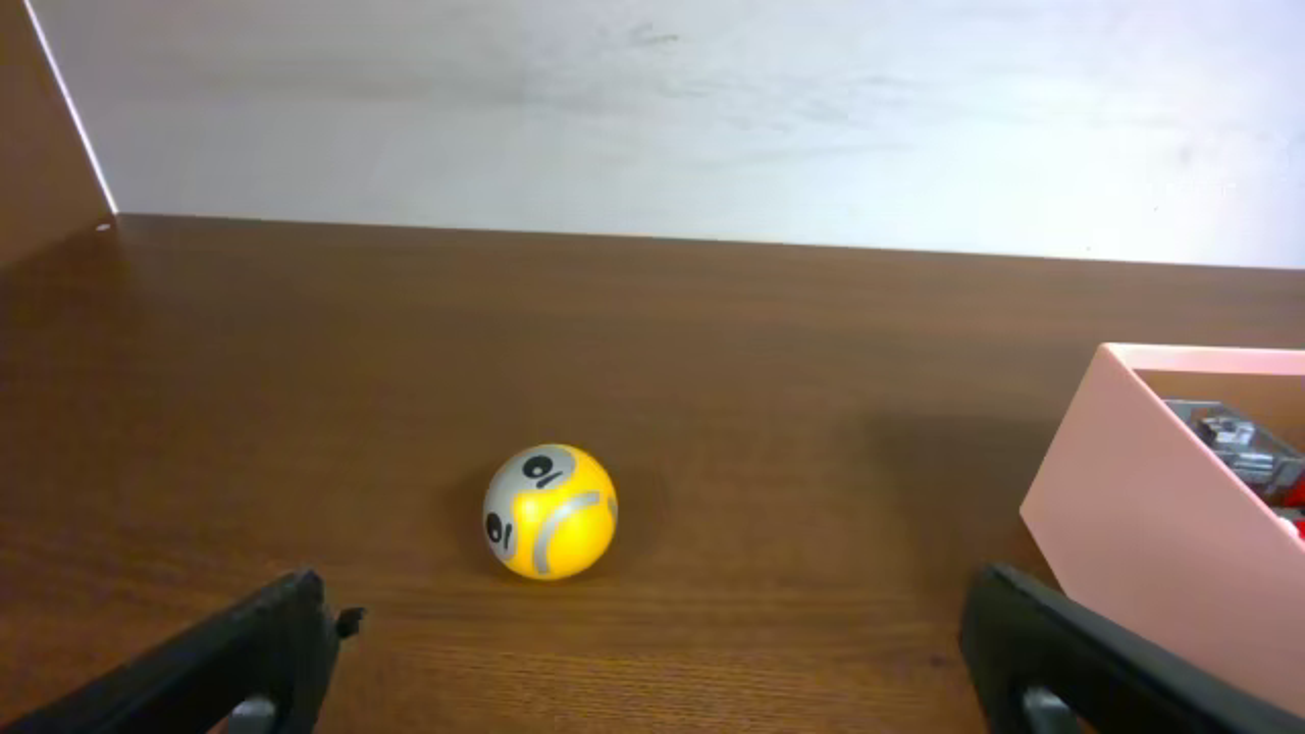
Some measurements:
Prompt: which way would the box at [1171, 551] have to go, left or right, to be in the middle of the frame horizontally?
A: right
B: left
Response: B: left

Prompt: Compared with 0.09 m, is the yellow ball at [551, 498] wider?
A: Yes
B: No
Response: B: No

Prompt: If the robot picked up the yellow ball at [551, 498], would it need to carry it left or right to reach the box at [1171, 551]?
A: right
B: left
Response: A: right

